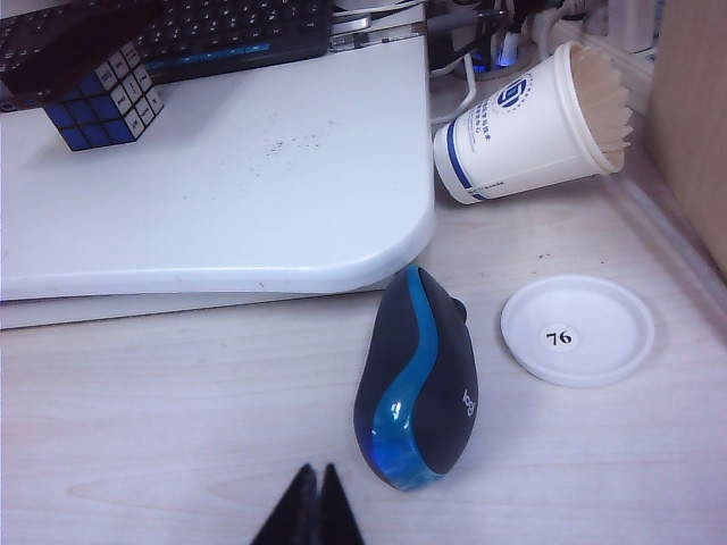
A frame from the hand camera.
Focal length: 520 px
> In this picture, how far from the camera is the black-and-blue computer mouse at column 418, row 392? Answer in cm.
20 centimetres.
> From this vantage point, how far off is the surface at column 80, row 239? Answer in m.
0.31 metres.
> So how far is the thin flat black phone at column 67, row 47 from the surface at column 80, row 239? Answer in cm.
15 centimetres.
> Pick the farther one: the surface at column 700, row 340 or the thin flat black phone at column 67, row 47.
The thin flat black phone at column 67, row 47.
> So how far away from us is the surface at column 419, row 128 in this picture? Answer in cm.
33 centimetres.
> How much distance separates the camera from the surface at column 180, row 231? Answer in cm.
29 centimetres.
